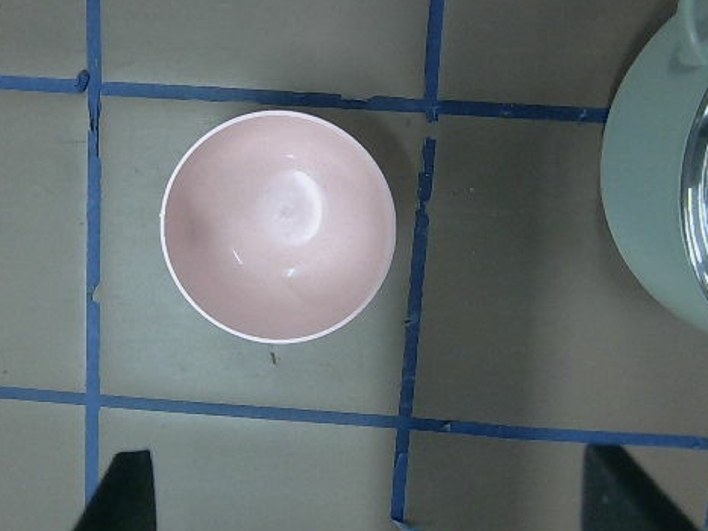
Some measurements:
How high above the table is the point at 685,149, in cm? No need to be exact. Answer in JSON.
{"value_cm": 12}
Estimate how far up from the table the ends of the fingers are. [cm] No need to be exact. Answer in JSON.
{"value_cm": 35}
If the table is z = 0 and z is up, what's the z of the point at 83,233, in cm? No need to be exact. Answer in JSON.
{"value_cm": 0}
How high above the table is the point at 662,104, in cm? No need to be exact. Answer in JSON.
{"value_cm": 8}
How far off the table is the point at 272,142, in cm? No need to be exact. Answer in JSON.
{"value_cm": 2}
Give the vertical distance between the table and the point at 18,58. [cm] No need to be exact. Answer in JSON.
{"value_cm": 0}
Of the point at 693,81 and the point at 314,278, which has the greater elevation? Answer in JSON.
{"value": "point at 693,81"}
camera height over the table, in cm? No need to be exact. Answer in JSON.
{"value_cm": 50}
